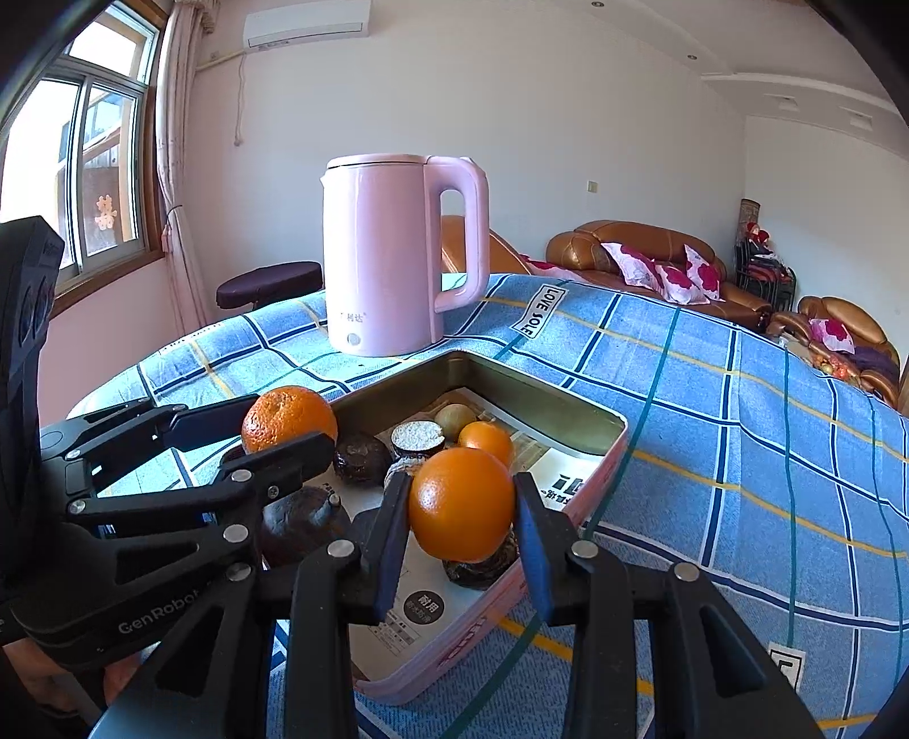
Quick check: width of the smoother orange, in centimetres?
Answer: That'd be about 3.4 cm.
Estimate, in the real 3D scene, the distance from the smoother orange at pixel column 462, row 503 to the blue checked cloth at pixel column 739, row 432. Measure in centimetres.
Answer: approx 27.6 cm
Which one is farther, camera-wise: the smoother orange or the blue checked cloth?
Answer: The blue checked cloth.
